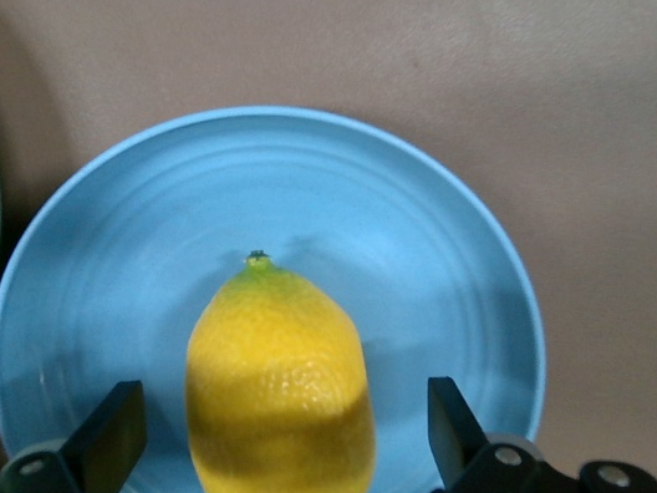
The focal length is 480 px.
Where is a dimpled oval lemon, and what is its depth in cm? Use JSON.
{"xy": [278, 394], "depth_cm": 13.2}
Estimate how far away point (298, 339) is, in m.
0.139
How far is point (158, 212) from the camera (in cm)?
17.0
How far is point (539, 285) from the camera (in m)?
0.191
